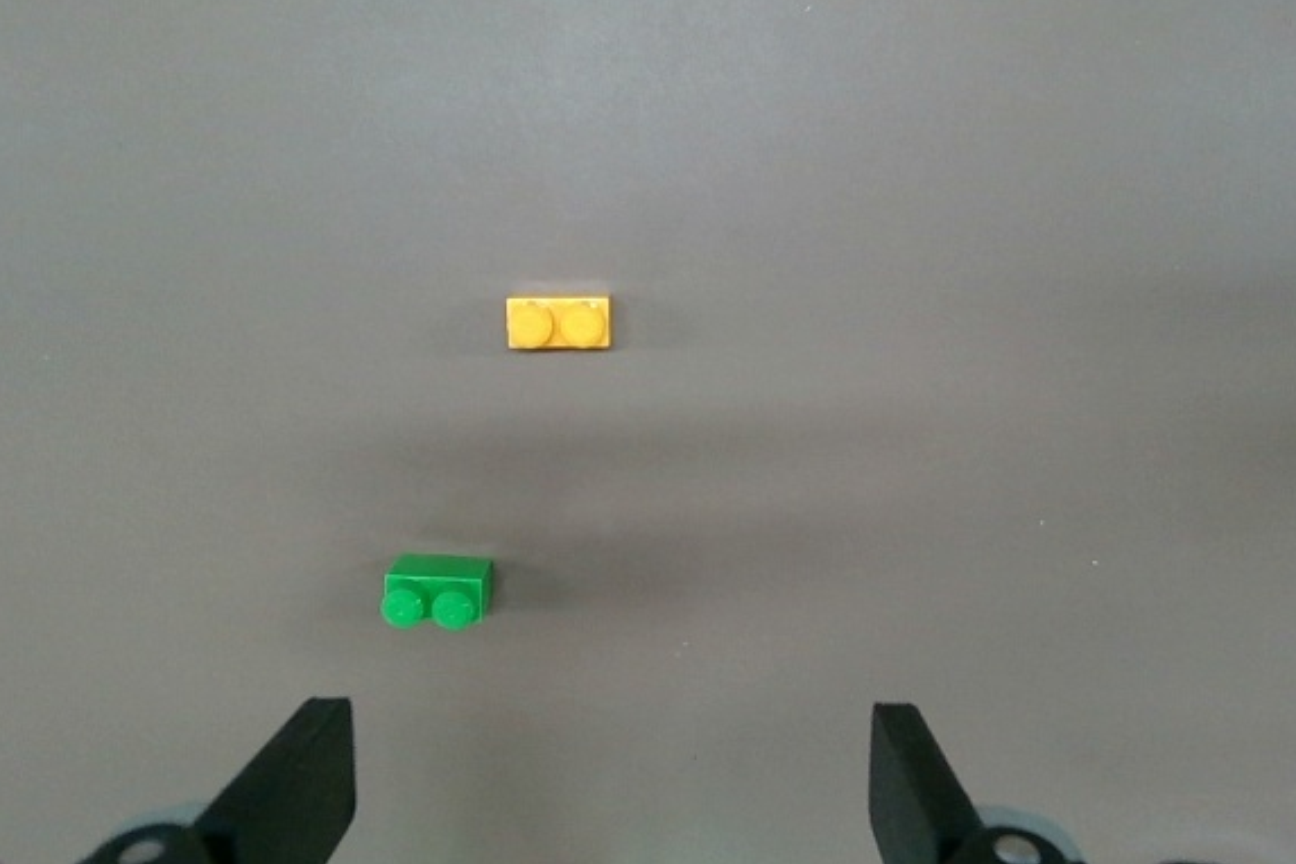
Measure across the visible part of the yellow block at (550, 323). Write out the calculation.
Physical span ≈ 6.1 cm
Edge pixels: (507, 323), (609, 323)
Span in the image = 609 − 507 = 102 px
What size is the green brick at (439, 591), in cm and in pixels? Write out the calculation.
Physical span ≈ 6.6 cm
Edge pixels: (386, 589), (490, 594)
Span in the image = √((490 − 386)² + (594 − 589)²) = 104 px
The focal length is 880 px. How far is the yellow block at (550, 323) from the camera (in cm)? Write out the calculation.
Depth = focal length × physical span / span in the image = 880 × 6.1 / 102 = 52.6 cm
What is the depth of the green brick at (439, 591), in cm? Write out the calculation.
Depth = focal length × physical span / span in the image = 880 × 6.6 / 104 = 55.8 cm
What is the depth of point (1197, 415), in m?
0.61
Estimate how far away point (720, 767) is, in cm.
64.7
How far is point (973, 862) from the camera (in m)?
0.10
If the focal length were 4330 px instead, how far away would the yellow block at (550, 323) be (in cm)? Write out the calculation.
Depth = focal length × physical span / span in the image = 4330 × 6.1 / 102 = 259.0 cm
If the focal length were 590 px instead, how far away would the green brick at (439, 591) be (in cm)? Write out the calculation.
Depth = focal length × physical span / span in the image = 590 × 6.6 / 104 = 37.4 cm
